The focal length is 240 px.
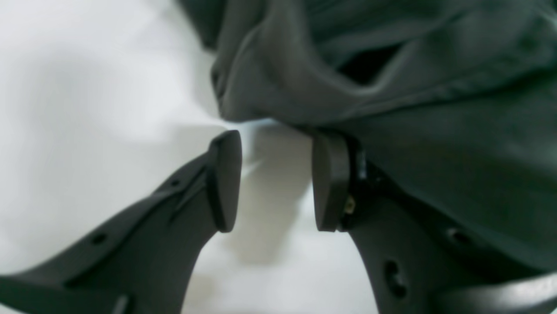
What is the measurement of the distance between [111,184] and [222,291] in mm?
83

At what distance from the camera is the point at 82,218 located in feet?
0.403

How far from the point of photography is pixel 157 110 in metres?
0.117

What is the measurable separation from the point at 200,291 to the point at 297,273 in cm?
5.5

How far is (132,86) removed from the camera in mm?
115

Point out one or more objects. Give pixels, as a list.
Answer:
- shirt [435,131]

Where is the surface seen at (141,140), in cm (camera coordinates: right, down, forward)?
(-7.1, -1.0, 11.9)

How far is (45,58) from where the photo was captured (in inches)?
4.38

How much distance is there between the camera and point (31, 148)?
11.7cm

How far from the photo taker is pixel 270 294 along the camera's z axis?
0.134 metres

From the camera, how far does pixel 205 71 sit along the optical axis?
11.6 cm

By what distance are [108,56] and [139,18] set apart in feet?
0.077

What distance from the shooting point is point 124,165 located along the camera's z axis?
0.120 m

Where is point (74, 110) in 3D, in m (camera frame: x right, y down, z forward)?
(-0.103, -0.024, 0.115)

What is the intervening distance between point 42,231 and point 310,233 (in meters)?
0.143
